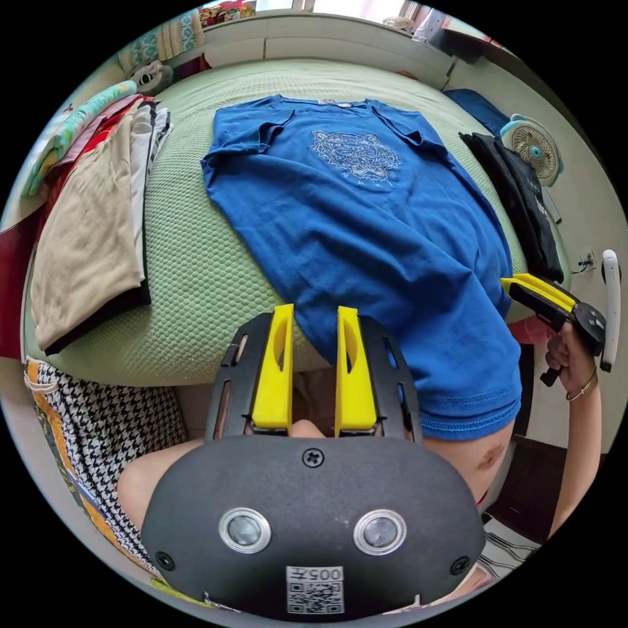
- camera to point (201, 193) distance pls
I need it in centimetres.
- 19.8 centimetres.
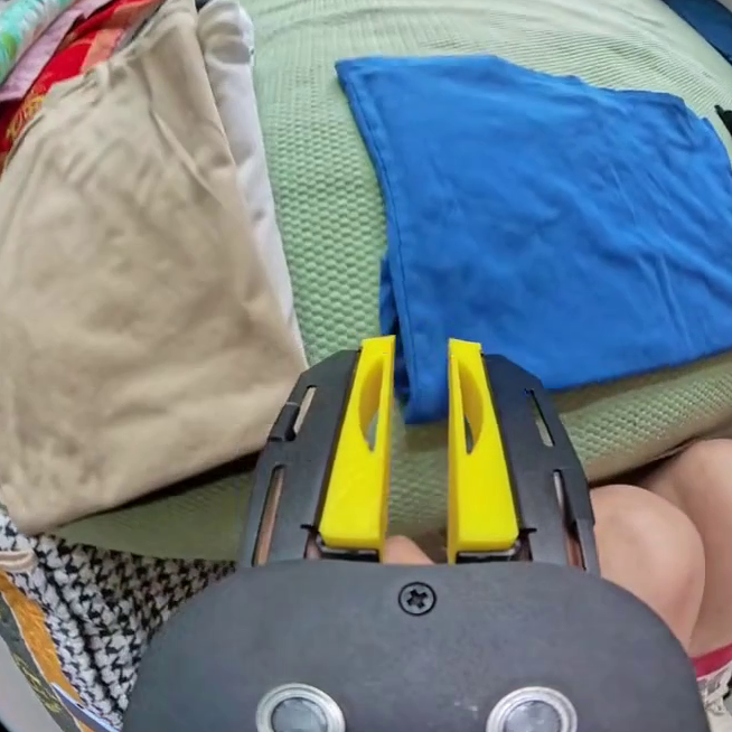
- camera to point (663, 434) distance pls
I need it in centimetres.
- 20.4 centimetres.
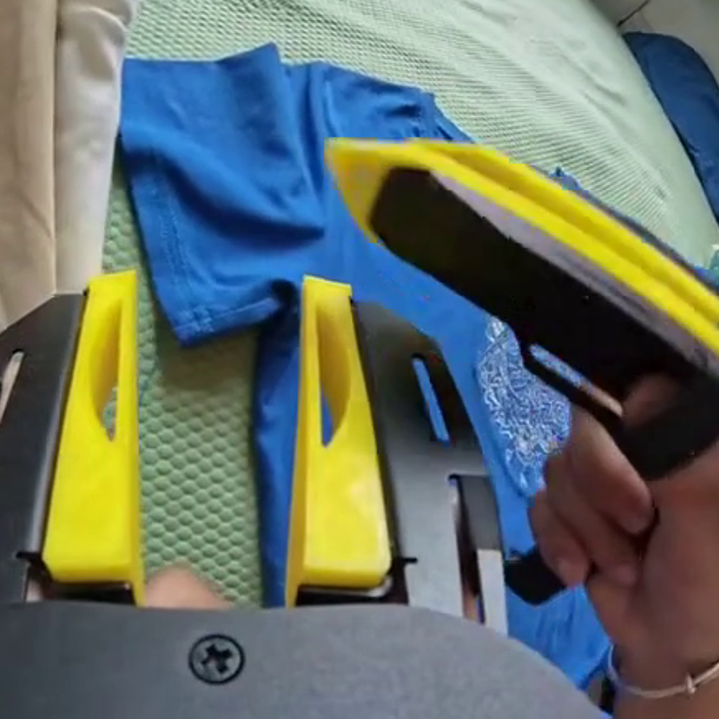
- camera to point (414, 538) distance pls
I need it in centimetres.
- 7.6 centimetres.
